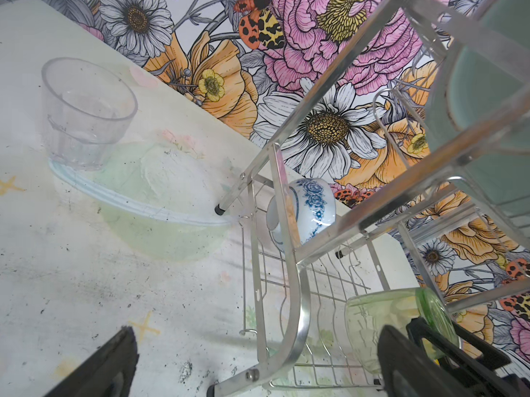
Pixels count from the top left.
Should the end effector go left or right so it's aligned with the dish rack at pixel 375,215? Right.
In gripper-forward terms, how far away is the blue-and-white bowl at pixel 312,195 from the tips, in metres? 0.22 m.
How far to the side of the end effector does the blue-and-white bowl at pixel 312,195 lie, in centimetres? 7 cm to the right.
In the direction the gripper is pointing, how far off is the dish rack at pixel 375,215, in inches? 3 in.
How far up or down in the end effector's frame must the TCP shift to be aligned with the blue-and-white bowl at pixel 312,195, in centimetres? 4 cm down.
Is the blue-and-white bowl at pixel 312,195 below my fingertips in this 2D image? No.
